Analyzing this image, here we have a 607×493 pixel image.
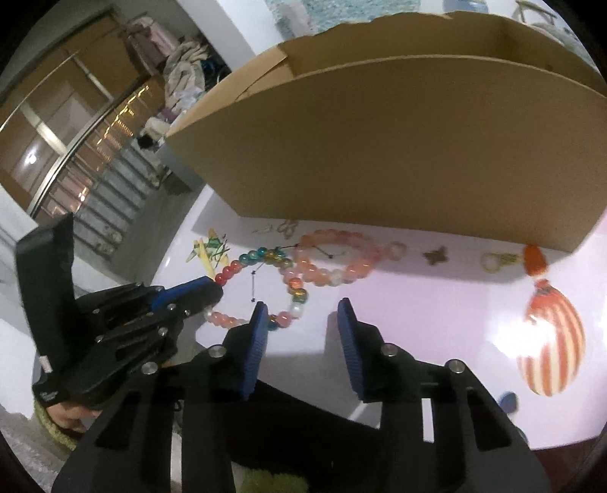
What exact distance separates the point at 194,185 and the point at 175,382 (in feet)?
5.141

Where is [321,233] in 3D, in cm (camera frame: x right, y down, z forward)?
(1.6, -1.4, 17.8)

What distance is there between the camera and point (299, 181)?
147 mm

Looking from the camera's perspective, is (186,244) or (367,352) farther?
(186,244)

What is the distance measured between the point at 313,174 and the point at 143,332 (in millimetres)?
149

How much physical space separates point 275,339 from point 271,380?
0.097ft

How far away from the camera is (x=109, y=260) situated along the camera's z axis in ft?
5.702

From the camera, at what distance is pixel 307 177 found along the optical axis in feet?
0.459

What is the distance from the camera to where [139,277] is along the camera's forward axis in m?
1.276

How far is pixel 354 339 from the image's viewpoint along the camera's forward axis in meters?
0.088

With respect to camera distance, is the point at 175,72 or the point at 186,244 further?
the point at 175,72

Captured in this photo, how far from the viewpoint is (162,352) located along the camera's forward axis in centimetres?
12.0

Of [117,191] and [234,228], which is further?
[117,191]

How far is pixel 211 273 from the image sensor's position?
0.702 feet

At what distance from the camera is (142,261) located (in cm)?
135.0

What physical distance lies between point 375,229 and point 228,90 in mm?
195

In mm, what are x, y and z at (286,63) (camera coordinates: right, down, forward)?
(-20, -248, 235)
